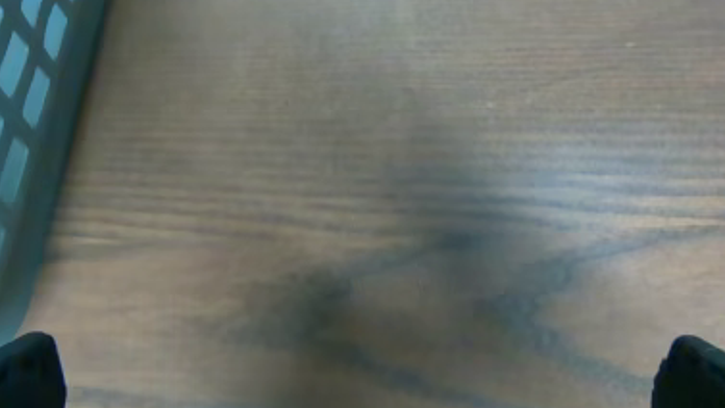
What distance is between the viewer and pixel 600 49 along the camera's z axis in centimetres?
30.7

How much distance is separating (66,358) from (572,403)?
0.674 feet

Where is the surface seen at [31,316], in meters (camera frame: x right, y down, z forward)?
(-0.145, 0.049, 0.275)

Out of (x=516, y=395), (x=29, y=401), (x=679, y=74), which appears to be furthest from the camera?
(x=679, y=74)

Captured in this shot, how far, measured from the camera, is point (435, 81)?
1.010 ft

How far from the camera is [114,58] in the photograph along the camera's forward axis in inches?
13.05

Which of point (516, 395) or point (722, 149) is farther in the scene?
point (722, 149)

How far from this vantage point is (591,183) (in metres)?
0.278

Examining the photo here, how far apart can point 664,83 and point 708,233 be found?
0.077 meters

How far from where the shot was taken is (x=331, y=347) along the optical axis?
26.0cm

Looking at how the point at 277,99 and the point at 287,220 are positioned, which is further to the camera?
the point at 277,99

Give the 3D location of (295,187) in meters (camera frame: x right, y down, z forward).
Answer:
(-0.031, -0.008, 0.290)

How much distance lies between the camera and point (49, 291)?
0.280 meters

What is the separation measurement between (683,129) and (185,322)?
238mm

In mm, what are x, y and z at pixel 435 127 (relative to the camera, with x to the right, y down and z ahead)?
(35, -36, 297)

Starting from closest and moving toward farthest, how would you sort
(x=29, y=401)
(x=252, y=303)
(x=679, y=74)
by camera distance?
(x=29, y=401)
(x=252, y=303)
(x=679, y=74)

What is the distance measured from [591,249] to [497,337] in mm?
56

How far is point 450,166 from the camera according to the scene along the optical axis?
0.288 meters

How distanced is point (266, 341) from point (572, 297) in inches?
4.97

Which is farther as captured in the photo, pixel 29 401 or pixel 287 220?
pixel 287 220

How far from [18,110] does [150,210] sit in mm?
72

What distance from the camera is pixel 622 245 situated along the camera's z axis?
0.266 metres

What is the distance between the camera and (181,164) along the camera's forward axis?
301 millimetres
